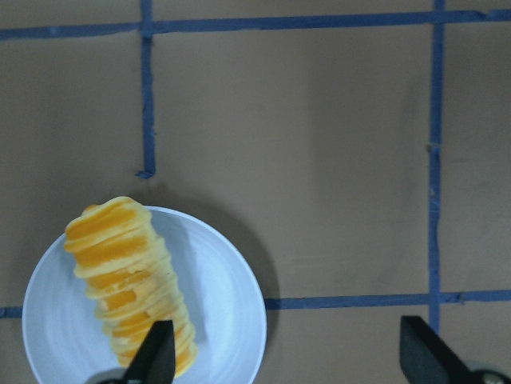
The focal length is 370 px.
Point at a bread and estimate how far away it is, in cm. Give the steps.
Pixel: (132, 283)
Edges: (95, 310), (173, 272)
Apparent size = √((173 - 95)² + (310 - 272)²) = 87 px
Actual size ≈ 6.3 cm
Distance from the camera = focal length × actual size / apparent size = 370 × 6.3 / 87 = 26.8 cm
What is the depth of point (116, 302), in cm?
26.8
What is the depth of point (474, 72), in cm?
30.7
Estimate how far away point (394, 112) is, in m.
0.310
